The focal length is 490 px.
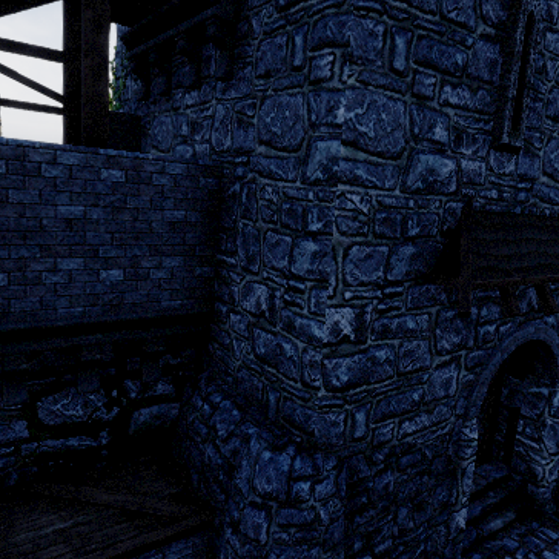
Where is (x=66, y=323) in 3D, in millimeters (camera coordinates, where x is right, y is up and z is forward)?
(-3058, -633, 7522)

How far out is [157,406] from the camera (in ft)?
30.1

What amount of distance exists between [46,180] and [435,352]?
6.16m

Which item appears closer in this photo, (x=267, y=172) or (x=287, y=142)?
(x=287, y=142)

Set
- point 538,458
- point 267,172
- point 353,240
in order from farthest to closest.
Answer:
point 538,458, point 267,172, point 353,240

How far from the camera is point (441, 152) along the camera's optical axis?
6.71 metres

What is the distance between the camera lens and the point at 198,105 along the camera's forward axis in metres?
9.01

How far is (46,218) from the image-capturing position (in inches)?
282

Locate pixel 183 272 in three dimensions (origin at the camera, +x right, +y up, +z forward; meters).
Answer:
(-1.55, 0.12, 8.38)

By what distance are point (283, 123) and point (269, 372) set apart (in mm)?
3561

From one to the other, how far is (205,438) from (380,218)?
4490 mm

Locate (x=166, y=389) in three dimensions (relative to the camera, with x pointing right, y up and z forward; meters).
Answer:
(-2.00, -1.99, 9.20)

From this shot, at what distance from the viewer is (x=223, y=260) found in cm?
844

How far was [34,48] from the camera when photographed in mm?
8750

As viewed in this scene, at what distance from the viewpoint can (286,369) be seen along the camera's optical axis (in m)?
6.93

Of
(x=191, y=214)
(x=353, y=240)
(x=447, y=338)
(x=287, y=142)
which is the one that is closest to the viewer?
(x=353, y=240)

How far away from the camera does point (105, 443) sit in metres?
8.80

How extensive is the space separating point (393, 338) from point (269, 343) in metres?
1.81

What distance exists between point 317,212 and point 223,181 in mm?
2655

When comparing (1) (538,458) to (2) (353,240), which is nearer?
(2) (353,240)

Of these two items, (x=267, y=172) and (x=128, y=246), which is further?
(x=128, y=246)

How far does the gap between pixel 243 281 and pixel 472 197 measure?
149 inches

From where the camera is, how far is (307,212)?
6.34 metres
